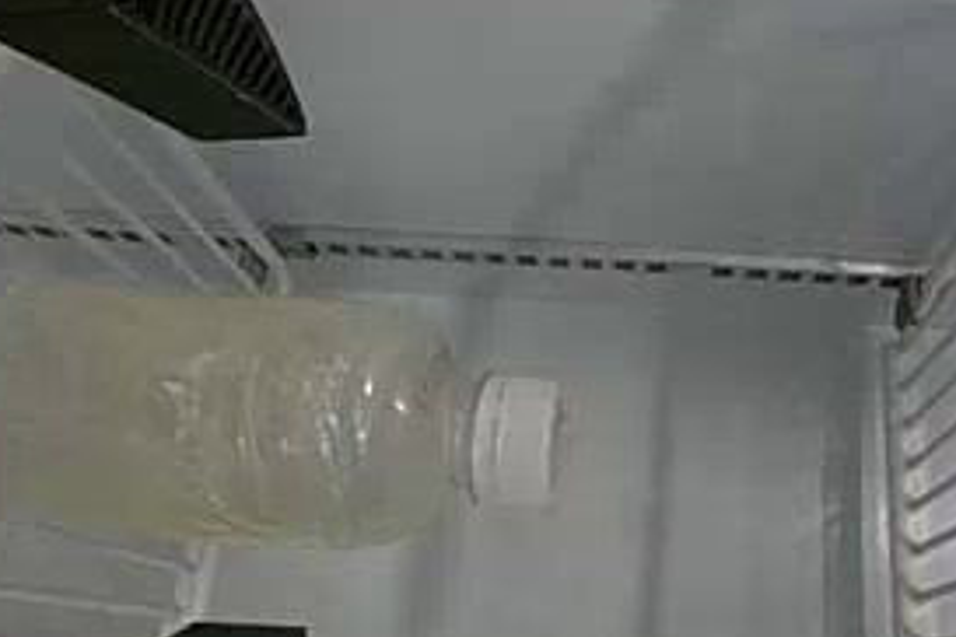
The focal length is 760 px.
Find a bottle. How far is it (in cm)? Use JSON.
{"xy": [180, 414], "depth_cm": 15.8}
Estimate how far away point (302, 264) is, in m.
0.350
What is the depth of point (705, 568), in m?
0.322
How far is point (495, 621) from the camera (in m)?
0.318
